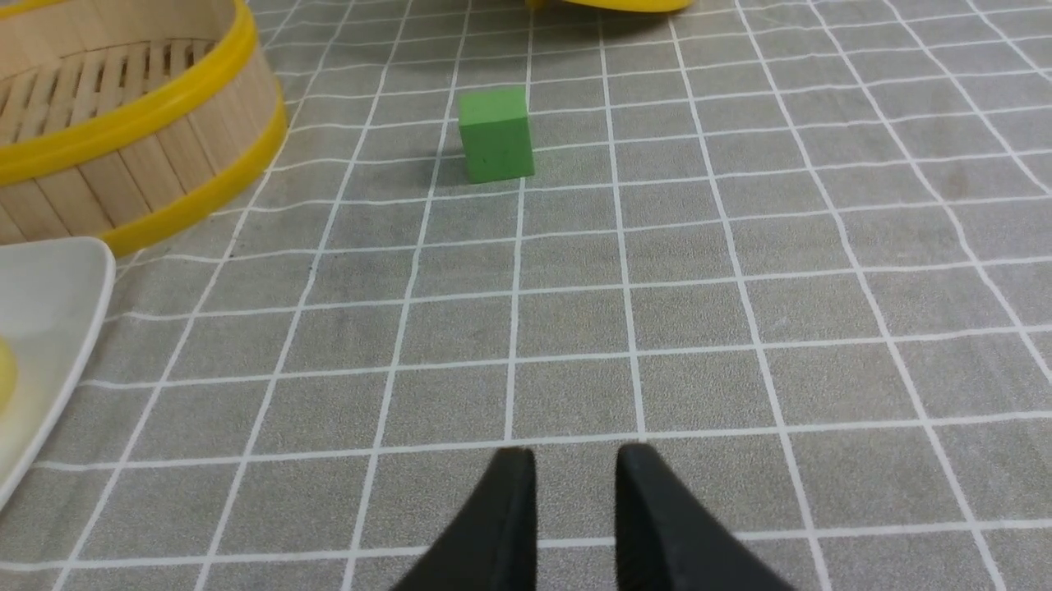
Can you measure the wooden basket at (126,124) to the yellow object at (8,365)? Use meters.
0.127
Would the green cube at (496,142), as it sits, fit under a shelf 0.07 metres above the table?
Yes.
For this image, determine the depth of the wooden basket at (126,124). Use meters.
0.359
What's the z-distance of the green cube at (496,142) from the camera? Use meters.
0.391
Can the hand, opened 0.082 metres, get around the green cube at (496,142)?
Yes.
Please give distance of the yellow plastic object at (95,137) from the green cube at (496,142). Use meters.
0.191
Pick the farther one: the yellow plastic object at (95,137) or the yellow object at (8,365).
yellow plastic object
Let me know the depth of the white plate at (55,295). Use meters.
0.345
